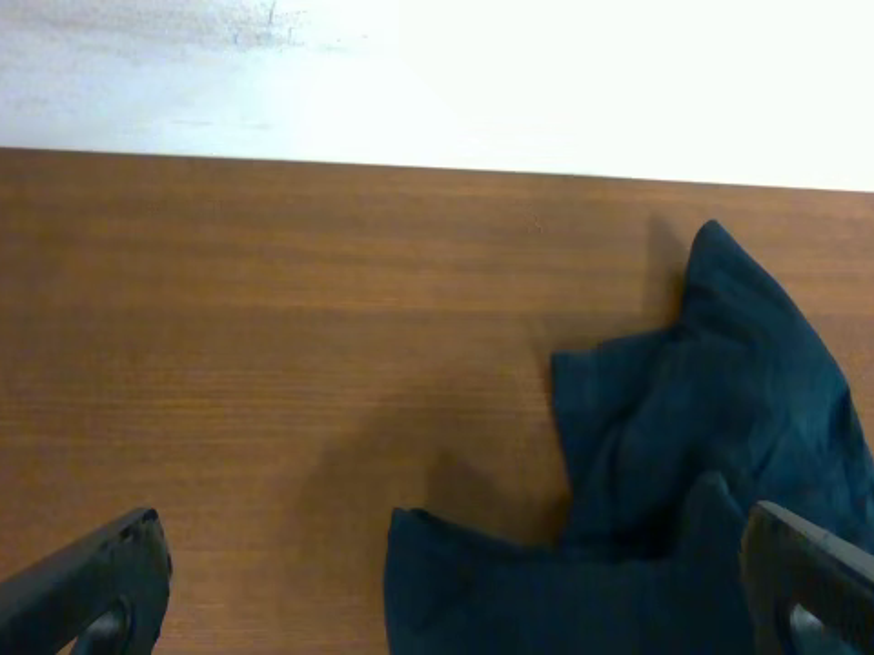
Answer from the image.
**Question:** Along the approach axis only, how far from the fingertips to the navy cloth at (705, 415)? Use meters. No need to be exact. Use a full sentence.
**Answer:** The fingertips would come level with the navy cloth after a forward move of 0.29 metres.

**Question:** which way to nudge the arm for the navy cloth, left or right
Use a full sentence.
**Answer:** To bring the tool in line with the navy cloth, nudge it right.

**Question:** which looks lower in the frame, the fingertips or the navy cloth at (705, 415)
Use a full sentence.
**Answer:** In the frame, the fingertips appear lower than the navy cloth at (705, 415).

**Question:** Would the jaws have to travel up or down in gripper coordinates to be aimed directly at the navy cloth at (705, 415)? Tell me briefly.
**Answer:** Move down.

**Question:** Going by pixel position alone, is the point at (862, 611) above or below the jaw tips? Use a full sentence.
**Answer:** In the picture, the point at (862, 611) is below the jaw tips.

